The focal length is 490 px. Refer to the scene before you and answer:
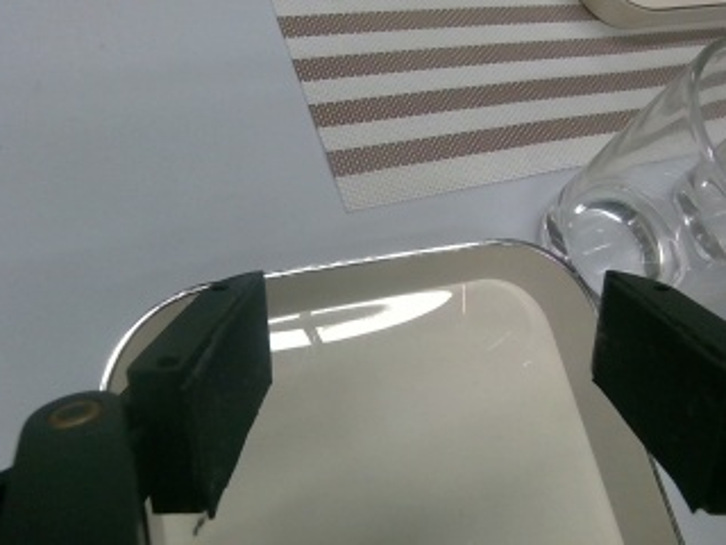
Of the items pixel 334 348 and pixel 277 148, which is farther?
pixel 277 148

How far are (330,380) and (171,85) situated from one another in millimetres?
125

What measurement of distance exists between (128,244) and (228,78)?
77 millimetres

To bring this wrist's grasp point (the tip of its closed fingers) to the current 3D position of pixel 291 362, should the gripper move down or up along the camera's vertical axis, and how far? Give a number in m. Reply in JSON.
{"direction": "down", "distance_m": 0.021}

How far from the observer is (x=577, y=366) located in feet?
0.557

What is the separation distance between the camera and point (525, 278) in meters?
0.175

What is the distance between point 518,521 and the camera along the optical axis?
15.8 centimetres

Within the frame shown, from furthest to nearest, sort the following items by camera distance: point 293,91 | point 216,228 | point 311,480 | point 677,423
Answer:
point 293,91 > point 216,228 > point 311,480 > point 677,423

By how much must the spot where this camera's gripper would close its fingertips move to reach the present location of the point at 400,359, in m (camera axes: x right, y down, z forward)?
(-0.002, 0.022, 0.054)

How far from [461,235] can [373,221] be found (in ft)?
0.118

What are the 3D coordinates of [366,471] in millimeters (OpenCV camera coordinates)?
(1, 62, 153)

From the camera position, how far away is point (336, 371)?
161mm

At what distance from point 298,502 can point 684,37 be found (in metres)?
0.313

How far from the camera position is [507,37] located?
0.238 metres

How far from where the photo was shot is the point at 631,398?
0.089 m

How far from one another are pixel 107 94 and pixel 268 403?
0.125 meters

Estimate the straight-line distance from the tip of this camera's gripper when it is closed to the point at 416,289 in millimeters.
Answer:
59

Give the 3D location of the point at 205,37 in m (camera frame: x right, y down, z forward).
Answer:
(-0.063, -0.093, 0.198)

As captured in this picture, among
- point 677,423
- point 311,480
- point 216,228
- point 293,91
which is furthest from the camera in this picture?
point 293,91

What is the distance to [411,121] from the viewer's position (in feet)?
0.678

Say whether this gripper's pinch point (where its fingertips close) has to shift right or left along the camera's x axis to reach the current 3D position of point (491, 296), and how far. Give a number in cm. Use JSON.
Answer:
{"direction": "right", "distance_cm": 3.2}

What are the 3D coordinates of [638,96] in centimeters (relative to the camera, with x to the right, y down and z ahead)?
(14.2, -9.0, 24.5)

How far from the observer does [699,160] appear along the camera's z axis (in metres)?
0.122

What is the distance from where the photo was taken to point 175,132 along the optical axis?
181 millimetres

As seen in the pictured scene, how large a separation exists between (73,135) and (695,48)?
0.316 meters

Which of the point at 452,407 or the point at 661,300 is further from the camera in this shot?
the point at 452,407

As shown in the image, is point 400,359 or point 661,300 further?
point 400,359
